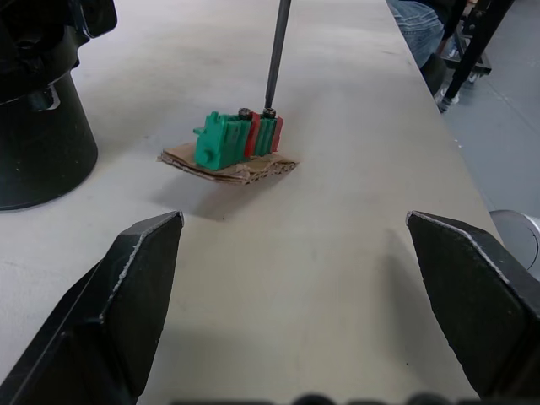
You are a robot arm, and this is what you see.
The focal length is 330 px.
distance from camera to the spot at pixel (x=312, y=209) (cm): 11.8
distance from camera to the spot at pixel (x=132, y=108) (cm): 15.3
distance from camera to the spot at pixel (x=162, y=225) (cm): 8.1
distance from camera to the spot at pixel (x=170, y=342) (cm): 8.3
distance from camera to the spot at pixel (x=27, y=208) (cm): 11.0
distance from camera to the spot at pixel (x=242, y=278) (cm): 9.7
the spot at pixel (x=25, y=148) z distance from camera (cm): 9.7
